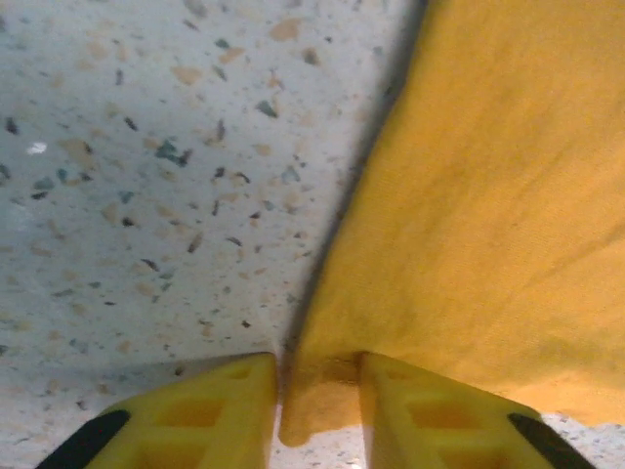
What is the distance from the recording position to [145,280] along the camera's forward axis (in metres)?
0.073

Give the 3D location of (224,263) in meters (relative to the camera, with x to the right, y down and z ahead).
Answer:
(-0.018, 0.006, 0.076)

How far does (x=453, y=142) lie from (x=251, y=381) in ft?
0.198

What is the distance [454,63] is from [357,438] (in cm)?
10.2

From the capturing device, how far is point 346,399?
0.317 ft

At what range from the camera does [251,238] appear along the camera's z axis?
0.074 metres

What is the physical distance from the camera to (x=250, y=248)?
0.075 meters

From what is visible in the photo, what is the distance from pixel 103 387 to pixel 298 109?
0.237 feet

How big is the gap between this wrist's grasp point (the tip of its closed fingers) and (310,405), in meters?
0.009

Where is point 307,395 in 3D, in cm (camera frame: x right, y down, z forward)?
(-0.1, 3.9, 9.2)

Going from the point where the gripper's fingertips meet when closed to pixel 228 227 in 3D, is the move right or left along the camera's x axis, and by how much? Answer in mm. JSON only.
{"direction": "left", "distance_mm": 17}

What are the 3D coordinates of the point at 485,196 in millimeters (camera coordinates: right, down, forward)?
(36, -8, 80)

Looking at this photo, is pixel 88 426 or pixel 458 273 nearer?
pixel 88 426

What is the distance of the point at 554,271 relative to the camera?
95 millimetres

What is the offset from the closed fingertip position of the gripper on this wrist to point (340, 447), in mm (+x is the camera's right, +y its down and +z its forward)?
(7, 29, 19)

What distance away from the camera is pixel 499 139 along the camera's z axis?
7.4 centimetres

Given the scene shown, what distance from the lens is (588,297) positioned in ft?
0.338

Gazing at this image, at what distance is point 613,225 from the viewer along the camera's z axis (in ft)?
0.303

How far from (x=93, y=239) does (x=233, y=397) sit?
3.8cm

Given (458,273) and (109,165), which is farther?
(458,273)

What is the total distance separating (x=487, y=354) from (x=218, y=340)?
0.232 ft

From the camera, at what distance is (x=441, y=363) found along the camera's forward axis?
0.324ft

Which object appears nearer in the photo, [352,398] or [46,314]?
[46,314]

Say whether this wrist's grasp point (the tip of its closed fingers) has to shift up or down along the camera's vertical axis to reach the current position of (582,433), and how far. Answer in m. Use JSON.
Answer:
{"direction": "down", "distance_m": 0.041}
